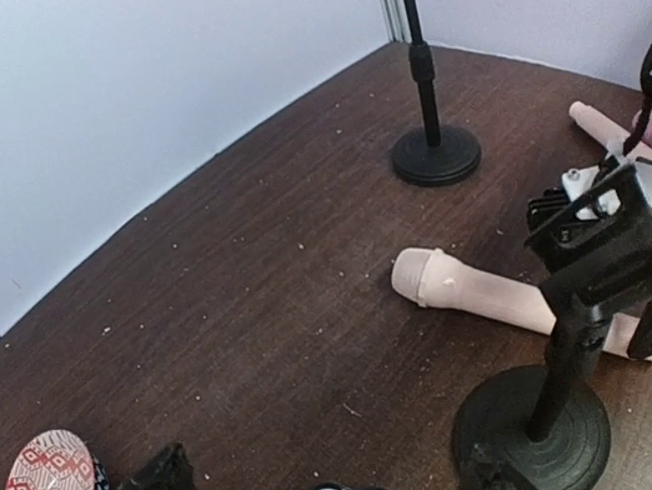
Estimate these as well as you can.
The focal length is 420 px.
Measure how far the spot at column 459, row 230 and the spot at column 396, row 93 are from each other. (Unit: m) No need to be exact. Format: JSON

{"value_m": 0.33}

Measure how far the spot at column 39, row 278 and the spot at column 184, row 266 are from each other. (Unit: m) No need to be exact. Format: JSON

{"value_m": 0.28}

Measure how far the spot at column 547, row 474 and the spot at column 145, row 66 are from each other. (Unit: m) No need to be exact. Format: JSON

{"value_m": 0.67}

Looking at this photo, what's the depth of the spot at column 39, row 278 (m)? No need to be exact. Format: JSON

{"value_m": 0.55}

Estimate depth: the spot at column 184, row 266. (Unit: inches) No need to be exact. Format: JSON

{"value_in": 19}

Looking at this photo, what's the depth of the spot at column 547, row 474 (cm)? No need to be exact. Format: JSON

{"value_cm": 23}

